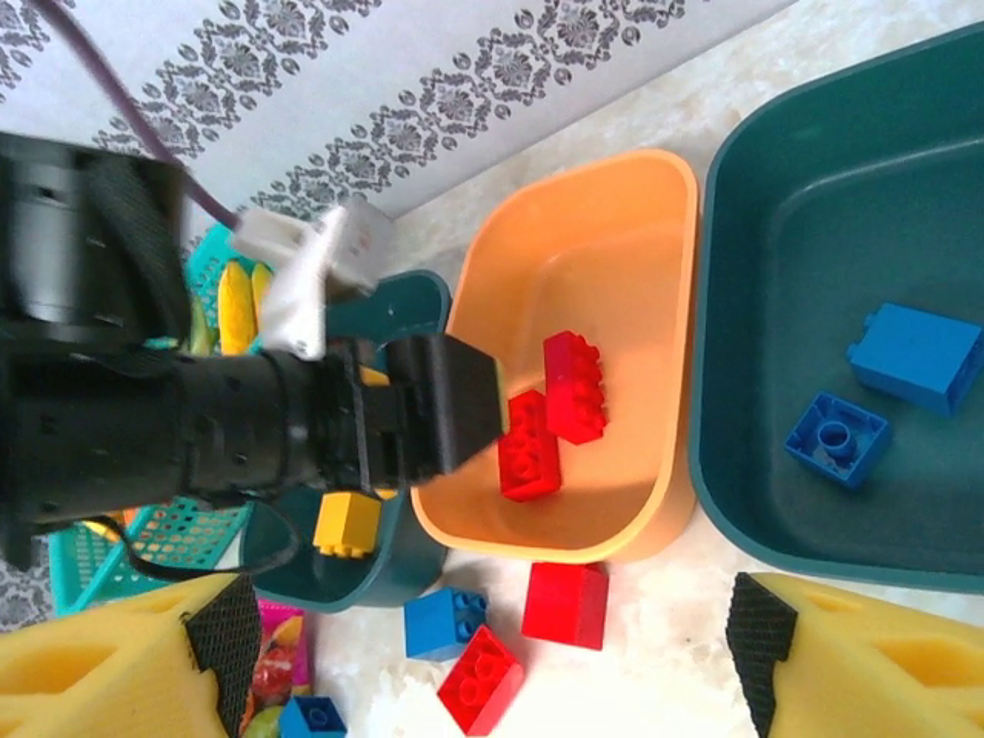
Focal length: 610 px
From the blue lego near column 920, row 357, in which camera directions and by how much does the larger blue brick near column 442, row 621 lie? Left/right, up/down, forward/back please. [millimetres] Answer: Left by 209 mm / down by 150 mm / forward by 97 mm.
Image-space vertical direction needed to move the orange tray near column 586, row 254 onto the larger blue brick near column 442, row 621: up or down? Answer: Down.
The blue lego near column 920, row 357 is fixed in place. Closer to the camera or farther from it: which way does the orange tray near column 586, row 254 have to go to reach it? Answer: Closer.
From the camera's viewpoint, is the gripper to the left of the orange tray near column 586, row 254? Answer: Yep.
